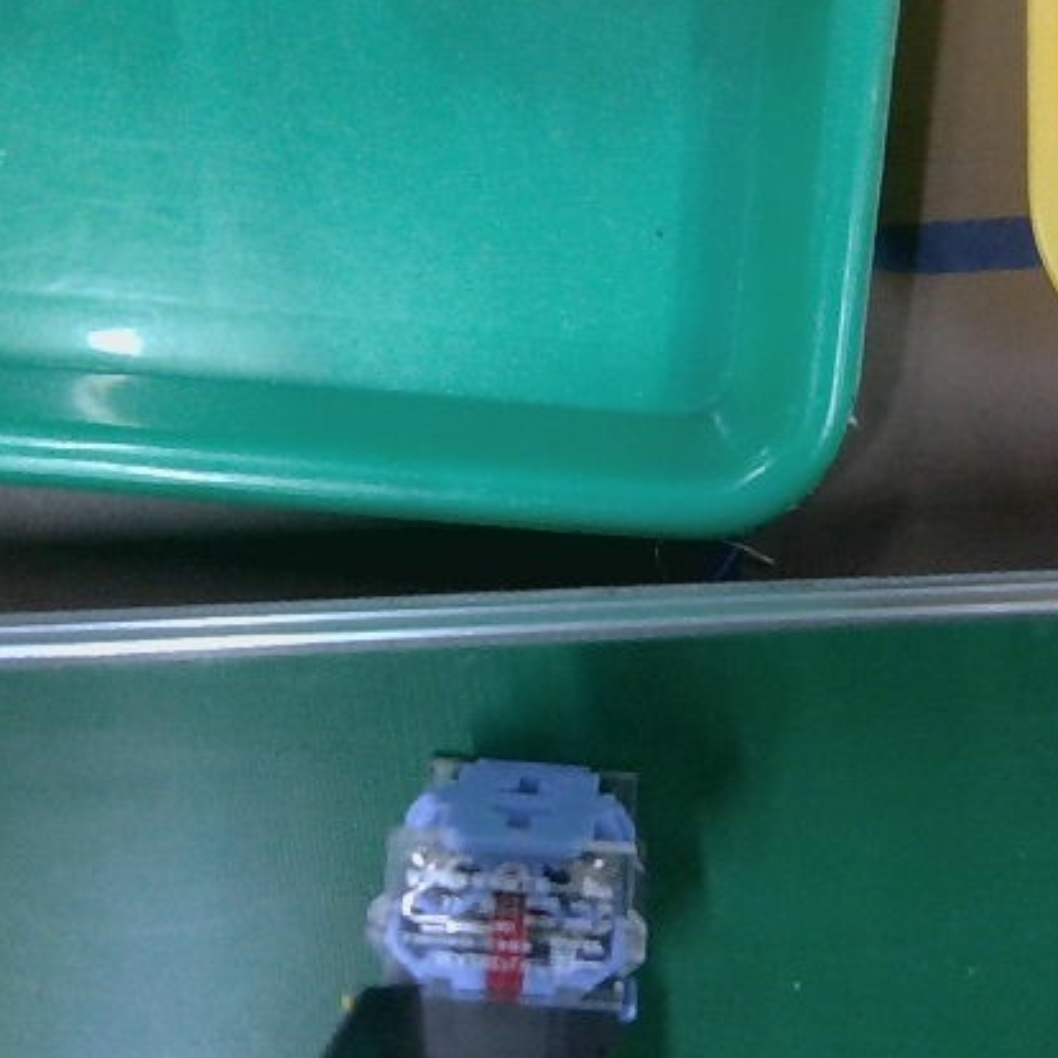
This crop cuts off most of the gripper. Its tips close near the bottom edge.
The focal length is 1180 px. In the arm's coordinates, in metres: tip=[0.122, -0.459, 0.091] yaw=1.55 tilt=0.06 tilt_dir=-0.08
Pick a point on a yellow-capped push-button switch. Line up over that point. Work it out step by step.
Yellow-capped push-button switch: pixel (508, 911)
Where the gripper would land: (767, 929)
Offset right in the picture ≈ -0.036 m
Offset up in the picture ≈ 0.013 m
Picture right, in the arm's axes = (cos(yaw), sin(yaw)) = (cos(1.55), sin(1.55)) = (0.021, 1.000)
Picture up, in the arm's axes = (-sin(yaw), cos(yaw)) = (-1.000, 0.021)
Move = offset right · picture right + offset up · picture up = -0.036 · (0.021, 1.000) + 0.013 · (-1.000, 0.021) = (-0.014, -0.036) m
New position = tip + move = (0.122, -0.459) + (-0.014, -0.036) = (0.108, -0.495) m
Length of the move = √((-0.014)² + (-0.036)²) = 0.039 m
Lined up to begin with (within 0.02 m)? 0.039 ≥ 0.02, so no
